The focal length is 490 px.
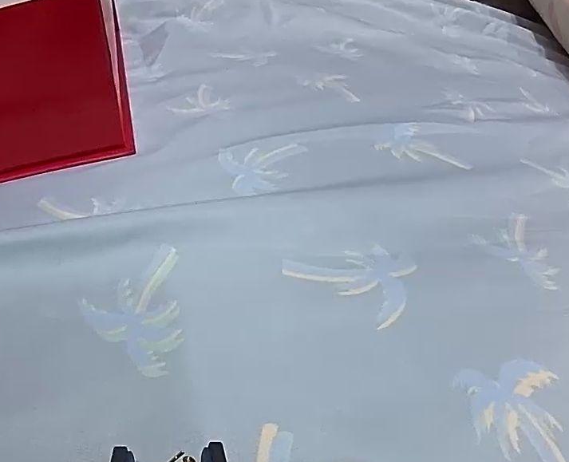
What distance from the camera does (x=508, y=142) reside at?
28.8 centimetres

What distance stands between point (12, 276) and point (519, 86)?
1.323ft

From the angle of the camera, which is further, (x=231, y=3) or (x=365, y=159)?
(x=231, y=3)

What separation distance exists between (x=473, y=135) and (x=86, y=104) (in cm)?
22.1

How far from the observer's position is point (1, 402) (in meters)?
0.127

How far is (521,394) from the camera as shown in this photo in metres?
0.144

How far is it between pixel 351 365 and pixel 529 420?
0.062 meters

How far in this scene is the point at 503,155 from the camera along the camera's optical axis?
0.272 m

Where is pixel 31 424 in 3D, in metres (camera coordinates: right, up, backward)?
(-0.073, -0.055, -0.122)

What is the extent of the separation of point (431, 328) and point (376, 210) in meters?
0.066

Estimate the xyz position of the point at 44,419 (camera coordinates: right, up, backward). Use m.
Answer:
(-0.070, -0.054, -0.124)

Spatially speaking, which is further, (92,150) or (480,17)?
(480,17)

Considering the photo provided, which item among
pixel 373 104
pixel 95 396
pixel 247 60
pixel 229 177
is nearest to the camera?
pixel 95 396

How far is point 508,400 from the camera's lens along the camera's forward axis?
142 millimetres

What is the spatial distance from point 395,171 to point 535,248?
0.077 meters

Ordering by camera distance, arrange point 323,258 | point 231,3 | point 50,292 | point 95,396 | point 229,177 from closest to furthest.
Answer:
point 95,396, point 50,292, point 323,258, point 229,177, point 231,3

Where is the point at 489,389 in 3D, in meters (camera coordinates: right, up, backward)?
(0.068, -0.046, -0.145)

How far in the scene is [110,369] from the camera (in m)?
0.141

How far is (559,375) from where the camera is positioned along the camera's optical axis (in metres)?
0.151

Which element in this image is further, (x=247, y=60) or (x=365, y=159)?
(x=247, y=60)

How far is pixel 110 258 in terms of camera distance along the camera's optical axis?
18.0 centimetres

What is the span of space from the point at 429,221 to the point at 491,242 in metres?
0.029

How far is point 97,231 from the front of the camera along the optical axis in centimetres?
19.0
